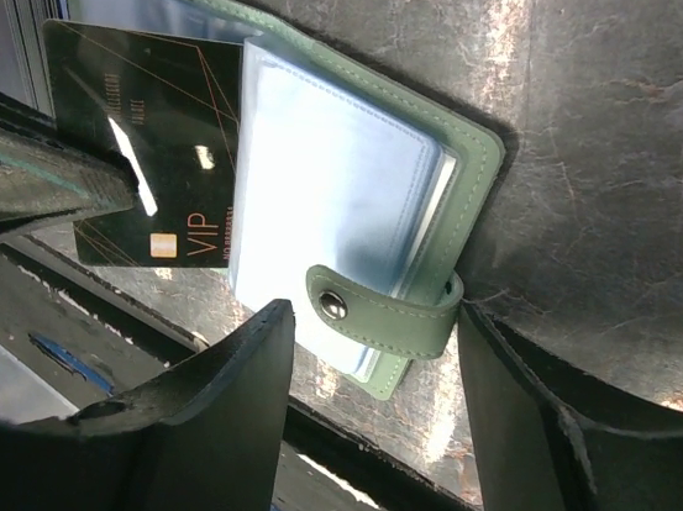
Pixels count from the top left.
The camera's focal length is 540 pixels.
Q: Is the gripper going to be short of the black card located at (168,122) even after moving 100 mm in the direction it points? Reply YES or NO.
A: NO.
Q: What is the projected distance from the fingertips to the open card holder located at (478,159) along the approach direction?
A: 1.8 cm.
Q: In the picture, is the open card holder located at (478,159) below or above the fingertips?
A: Above.
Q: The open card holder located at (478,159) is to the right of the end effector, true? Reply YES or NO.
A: YES.
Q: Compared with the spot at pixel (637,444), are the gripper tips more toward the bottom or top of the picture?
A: Top.
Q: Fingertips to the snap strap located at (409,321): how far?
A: 1.3 cm.
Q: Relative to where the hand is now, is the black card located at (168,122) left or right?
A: Left.
